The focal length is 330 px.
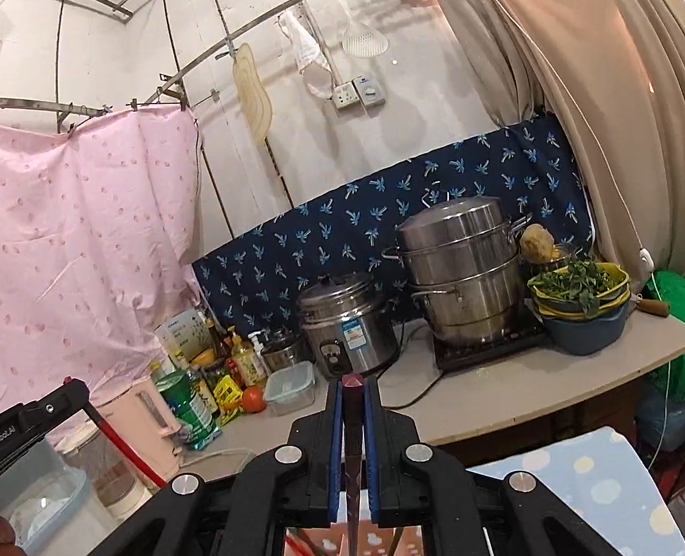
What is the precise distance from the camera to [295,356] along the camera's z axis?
1096 mm

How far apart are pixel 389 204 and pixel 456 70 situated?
61.1cm

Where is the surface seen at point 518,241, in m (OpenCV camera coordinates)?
(0.484, -0.110, 0.828)

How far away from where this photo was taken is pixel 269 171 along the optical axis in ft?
4.04

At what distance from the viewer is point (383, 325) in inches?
36.18

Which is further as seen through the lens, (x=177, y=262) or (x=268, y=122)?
(x=177, y=262)

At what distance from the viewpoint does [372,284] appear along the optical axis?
933mm

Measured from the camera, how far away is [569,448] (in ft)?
1.29

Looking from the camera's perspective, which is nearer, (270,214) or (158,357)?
(158,357)

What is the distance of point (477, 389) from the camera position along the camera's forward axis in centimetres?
64.1

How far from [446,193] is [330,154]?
1.460ft

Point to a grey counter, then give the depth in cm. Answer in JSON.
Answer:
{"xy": [513, 397], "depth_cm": 55.8}

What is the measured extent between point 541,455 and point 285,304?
1.01 meters

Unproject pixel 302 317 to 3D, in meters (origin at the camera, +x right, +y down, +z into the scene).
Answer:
(-0.113, 0.112, 0.935)

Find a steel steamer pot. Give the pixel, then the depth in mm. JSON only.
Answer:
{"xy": [465, 274], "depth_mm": 685}

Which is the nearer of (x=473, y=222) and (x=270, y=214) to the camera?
(x=473, y=222)

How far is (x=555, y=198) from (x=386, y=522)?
106.2 centimetres

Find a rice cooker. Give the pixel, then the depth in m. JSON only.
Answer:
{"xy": [345, 327], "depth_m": 0.864}

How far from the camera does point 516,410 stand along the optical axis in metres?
0.52

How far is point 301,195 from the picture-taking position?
122.6 centimetres

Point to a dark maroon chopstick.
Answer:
(352,483)

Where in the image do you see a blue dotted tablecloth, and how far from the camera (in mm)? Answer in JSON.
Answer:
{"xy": [589, 483], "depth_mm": 309}

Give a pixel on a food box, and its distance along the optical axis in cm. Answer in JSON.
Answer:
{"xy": [290, 386], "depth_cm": 85.9}
